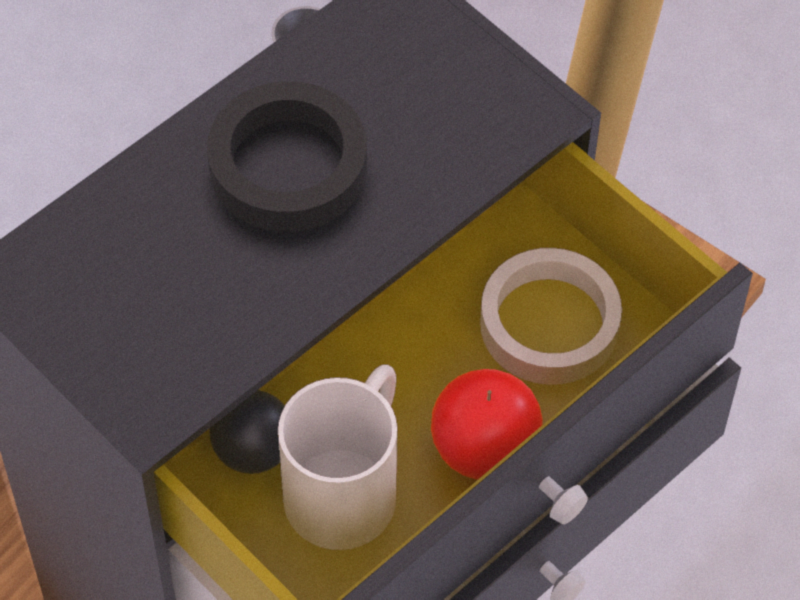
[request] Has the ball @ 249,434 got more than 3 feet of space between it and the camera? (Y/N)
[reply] Y
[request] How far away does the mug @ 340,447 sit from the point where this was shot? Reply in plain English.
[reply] 5.2 feet.
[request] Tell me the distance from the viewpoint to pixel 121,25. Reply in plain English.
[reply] Maybe 10.6 feet.
